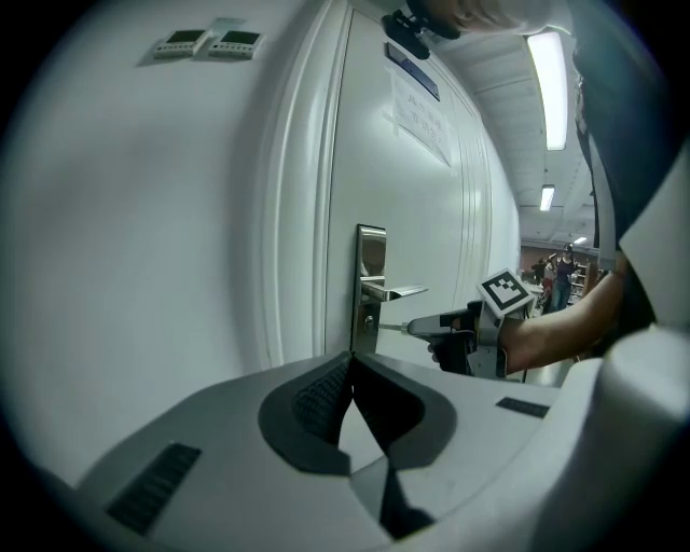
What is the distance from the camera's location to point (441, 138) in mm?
436

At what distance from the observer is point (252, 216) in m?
0.20

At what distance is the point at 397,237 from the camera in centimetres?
36.8

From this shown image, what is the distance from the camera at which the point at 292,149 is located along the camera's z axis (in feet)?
0.64

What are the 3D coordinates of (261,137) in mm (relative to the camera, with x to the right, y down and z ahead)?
(-124, -195, 177)

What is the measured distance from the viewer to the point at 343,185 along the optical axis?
27.5 cm

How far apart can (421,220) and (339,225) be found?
25.8 centimetres

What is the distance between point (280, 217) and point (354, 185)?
6.29 inches

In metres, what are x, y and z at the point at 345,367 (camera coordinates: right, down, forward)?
(-0.002, 0.057, 0.091)

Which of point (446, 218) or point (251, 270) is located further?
point (446, 218)

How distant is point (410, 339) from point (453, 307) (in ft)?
1.01

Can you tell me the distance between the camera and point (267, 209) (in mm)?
193

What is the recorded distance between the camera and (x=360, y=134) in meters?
0.28

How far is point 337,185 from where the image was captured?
269 mm

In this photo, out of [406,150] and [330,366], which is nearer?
[330,366]

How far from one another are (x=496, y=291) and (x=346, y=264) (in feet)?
0.81

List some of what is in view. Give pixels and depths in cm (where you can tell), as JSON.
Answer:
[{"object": "key", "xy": [417, 325], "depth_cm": 25.4}, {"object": "keyhole", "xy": [369, 320], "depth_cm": 33.9}, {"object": "paper notice", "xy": [424, 109]}]

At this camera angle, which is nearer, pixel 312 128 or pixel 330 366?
pixel 330 366
